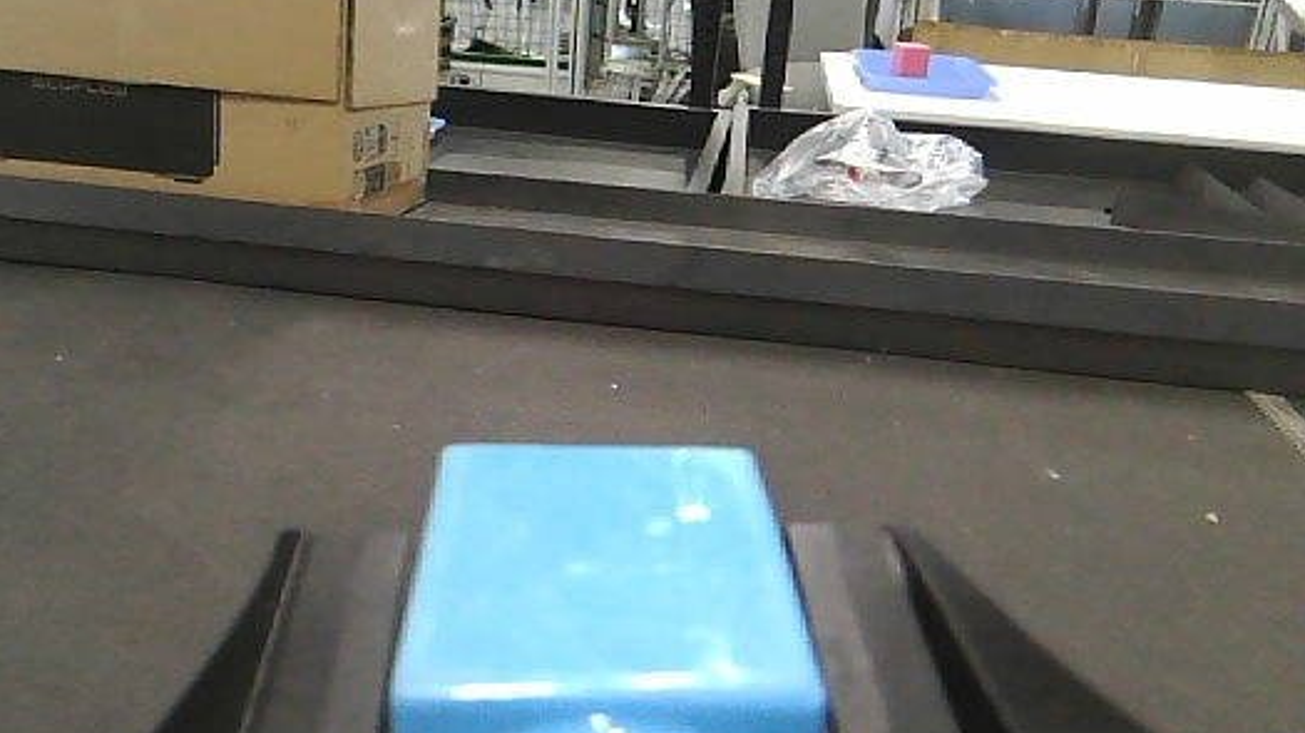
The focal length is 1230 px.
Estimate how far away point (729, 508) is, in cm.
10.3
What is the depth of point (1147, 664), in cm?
61.8
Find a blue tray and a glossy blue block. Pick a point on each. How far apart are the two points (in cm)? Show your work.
Blue tray: at (940, 75), depth ≈ 215.2 cm
Glossy blue block: at (605, 587), depth ≈ 9.2 cm
Difference in the image plane ≈ 72.7 cm
Depth difference = 215.2 − 9.2 = 206.0 cm
Total distance = √(difference in the image plane² + depth difference²) = √(72.7² + 206.0²) = 218.5 cm
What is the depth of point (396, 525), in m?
0.687
